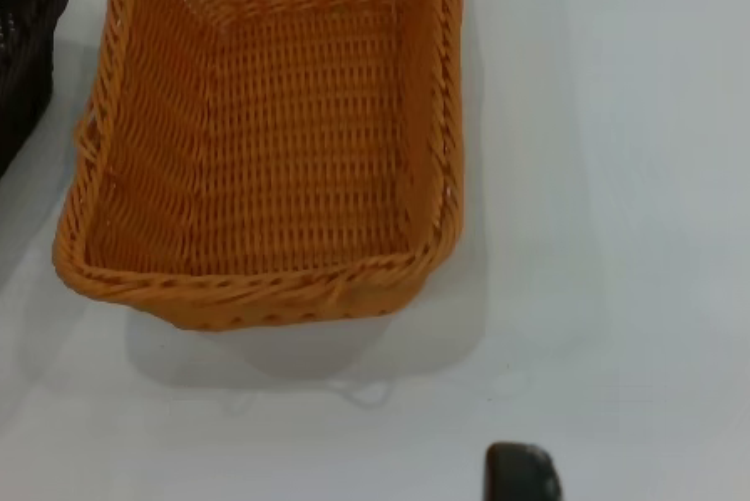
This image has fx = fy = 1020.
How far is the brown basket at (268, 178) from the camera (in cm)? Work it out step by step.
Real span ~ 18.4 cm
Edges: (94, 90), (459, 94)
Span in the image = sqrt((459 - 94)**2 + (94 - 90)**2) = 365 px
Depth = focal length * real span / span in the image = 1020 * 18.4 / 365 = 51.4 cm
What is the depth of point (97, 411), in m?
0.518
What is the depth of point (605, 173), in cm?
54.9
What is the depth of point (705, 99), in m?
0.566
